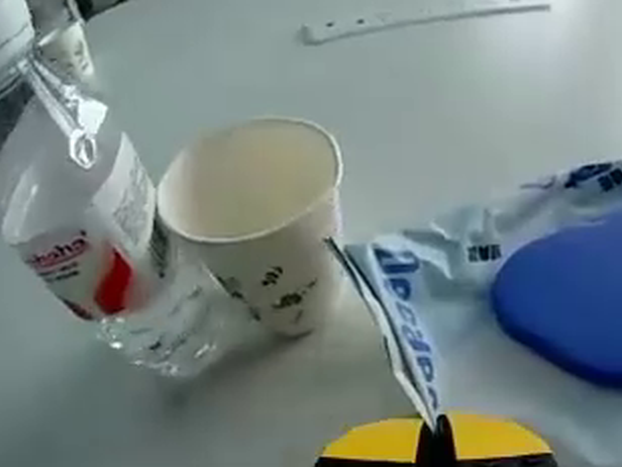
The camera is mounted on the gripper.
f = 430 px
Between the paper cup located at (255, 217) and the white power strip located at (421, 19), the object deeper in the scene is the white power strip.
distance from the white power strip located at (421, 19) to the paper cup located at (255, 217) is roughly 13.6 inches
In terms of distance to the camera, between the spot at pixel (81, 344) and the spot at pixel (322, 251) the larger belongs to the spot at pixel (81, 344).
